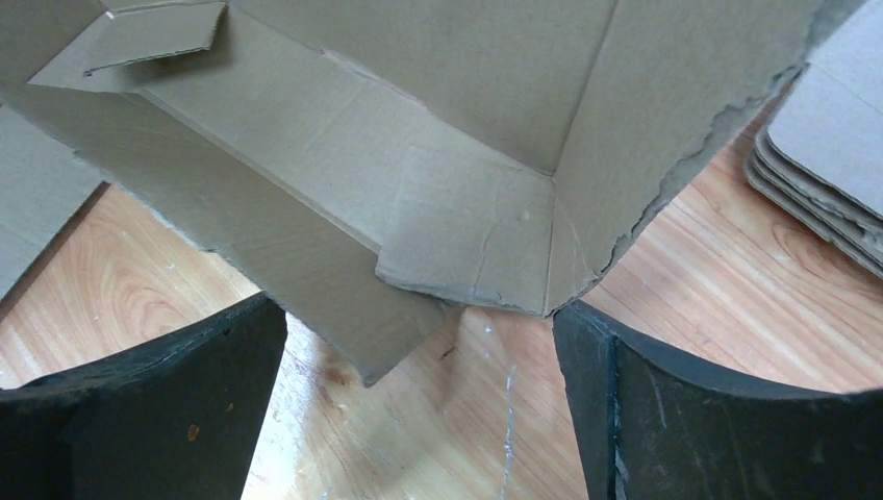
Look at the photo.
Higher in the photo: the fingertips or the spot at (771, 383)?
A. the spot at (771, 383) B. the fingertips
B
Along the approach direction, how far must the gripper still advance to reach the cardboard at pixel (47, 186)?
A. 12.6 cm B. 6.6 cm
B
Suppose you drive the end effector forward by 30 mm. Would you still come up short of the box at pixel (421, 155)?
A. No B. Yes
B
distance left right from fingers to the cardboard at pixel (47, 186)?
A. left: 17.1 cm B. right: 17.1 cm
A
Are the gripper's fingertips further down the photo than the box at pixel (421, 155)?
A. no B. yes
B
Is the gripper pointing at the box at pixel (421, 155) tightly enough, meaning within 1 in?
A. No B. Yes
B
